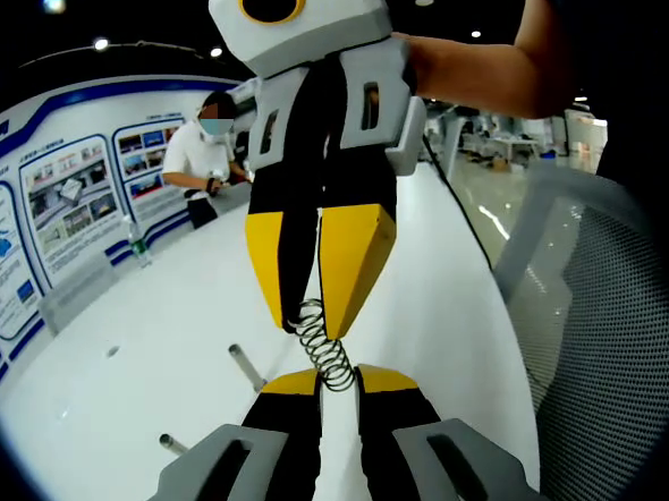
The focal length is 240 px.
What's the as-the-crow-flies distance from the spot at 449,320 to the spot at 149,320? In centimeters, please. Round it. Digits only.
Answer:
52
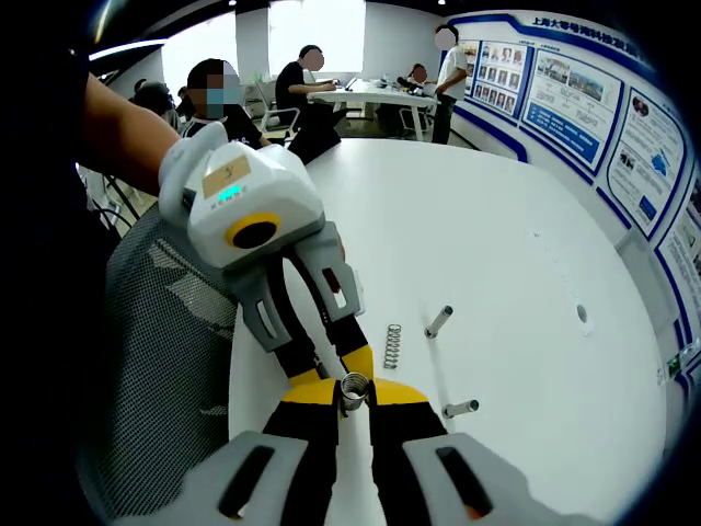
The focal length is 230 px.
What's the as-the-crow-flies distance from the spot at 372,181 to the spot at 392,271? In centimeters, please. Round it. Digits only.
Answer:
25
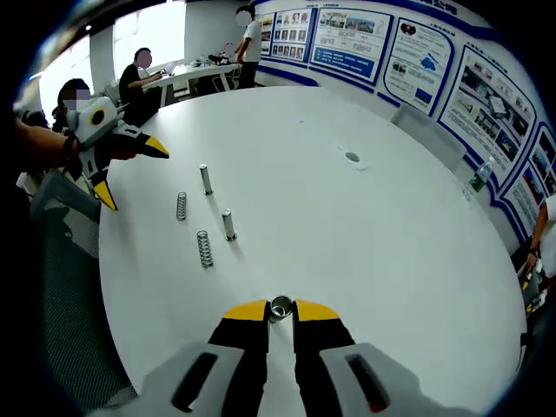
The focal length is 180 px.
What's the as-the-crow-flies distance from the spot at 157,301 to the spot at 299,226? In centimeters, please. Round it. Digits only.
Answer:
23
